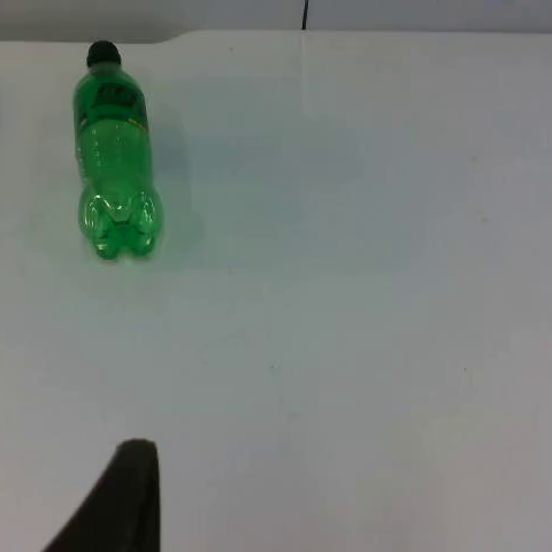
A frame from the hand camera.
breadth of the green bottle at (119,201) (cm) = 5.7
